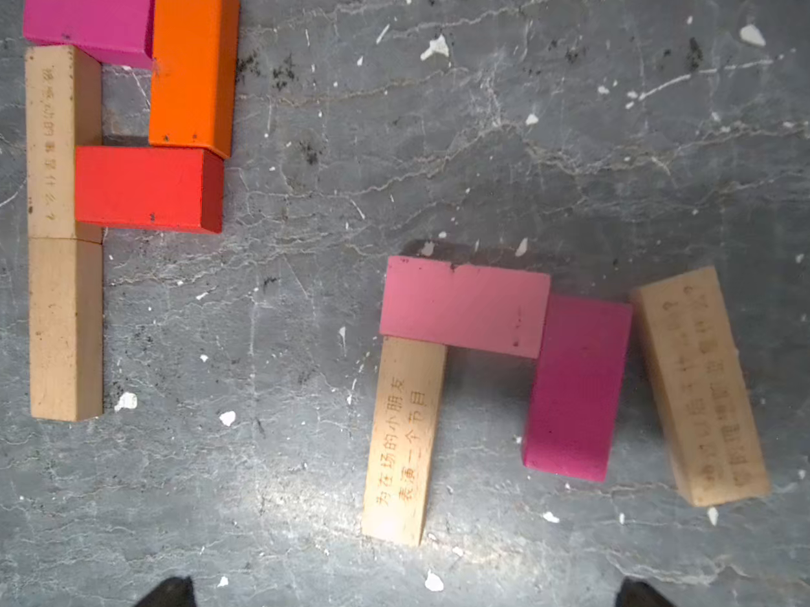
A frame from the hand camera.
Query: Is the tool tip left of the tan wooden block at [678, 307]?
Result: yes
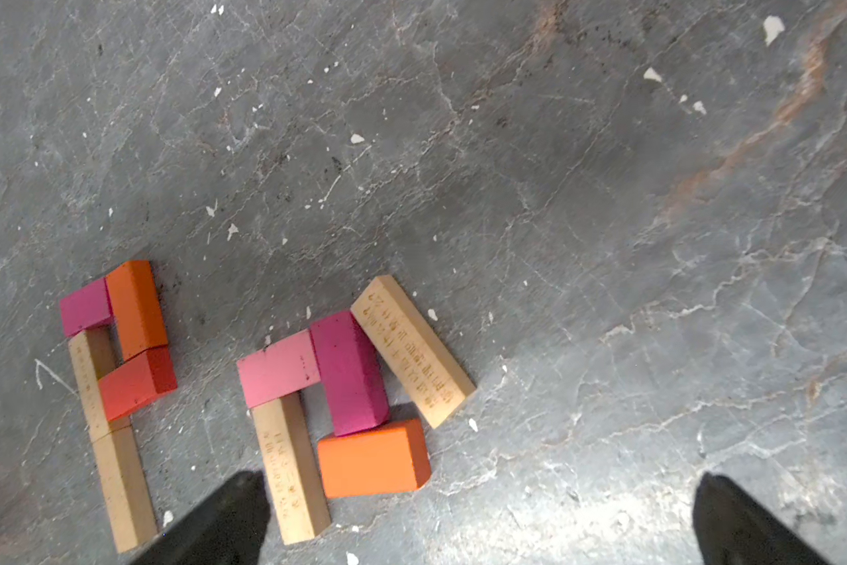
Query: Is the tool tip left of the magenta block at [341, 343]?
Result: no
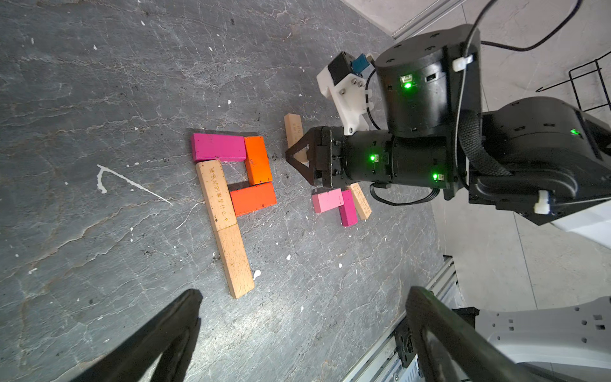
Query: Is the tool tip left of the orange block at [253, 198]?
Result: no
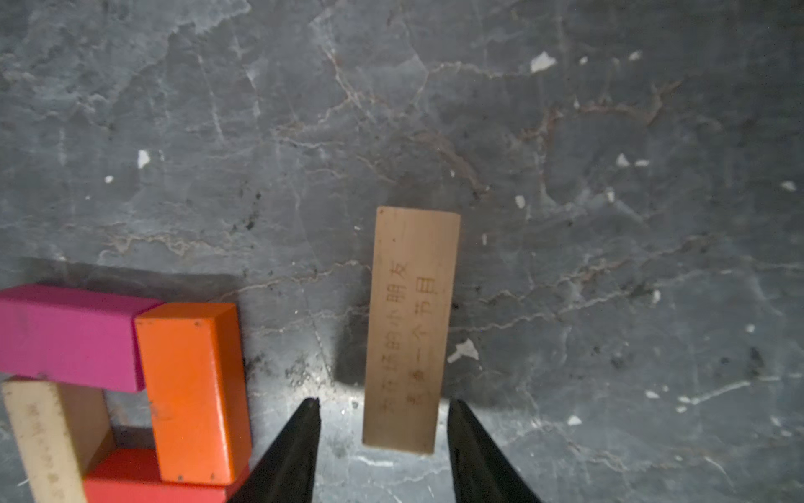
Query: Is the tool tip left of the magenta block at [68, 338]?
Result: no
